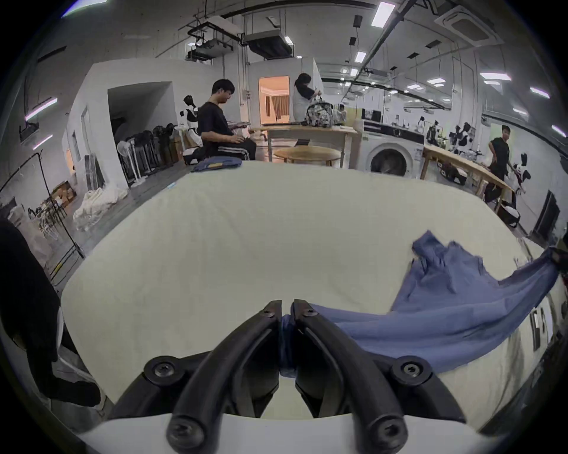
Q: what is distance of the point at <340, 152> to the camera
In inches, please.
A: 61.2 in.
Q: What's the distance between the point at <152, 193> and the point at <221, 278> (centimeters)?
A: 305.1 cm.
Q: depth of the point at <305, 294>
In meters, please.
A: 0.291 m.
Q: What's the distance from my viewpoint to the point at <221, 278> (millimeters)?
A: 314 mm.
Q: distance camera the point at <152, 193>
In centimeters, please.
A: 233.0 cm.
